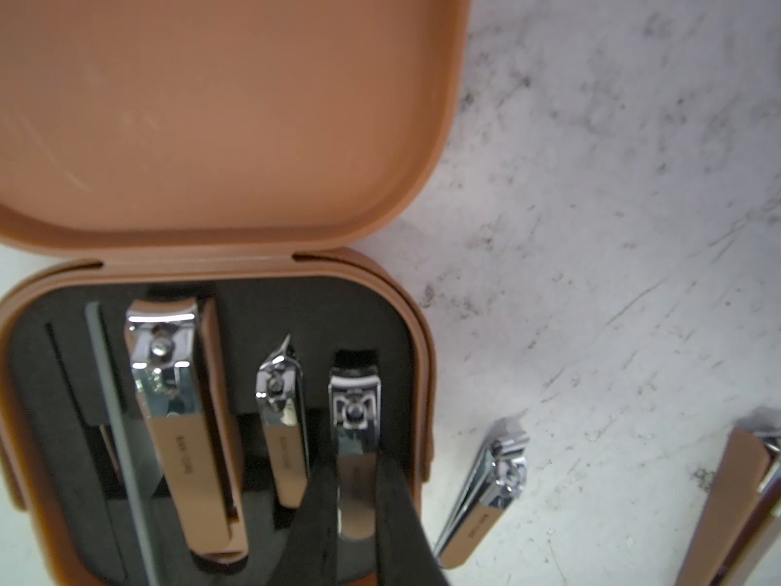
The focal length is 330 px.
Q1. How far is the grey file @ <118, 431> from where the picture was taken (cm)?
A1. about 8.8 cm

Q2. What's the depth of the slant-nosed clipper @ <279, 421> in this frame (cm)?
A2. about 9.1 cm

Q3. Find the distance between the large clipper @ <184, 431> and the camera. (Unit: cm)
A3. about 8.2 cm

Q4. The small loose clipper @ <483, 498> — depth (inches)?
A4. about 4.4 in

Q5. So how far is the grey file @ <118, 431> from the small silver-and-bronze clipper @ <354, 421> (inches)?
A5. about 2.5 in

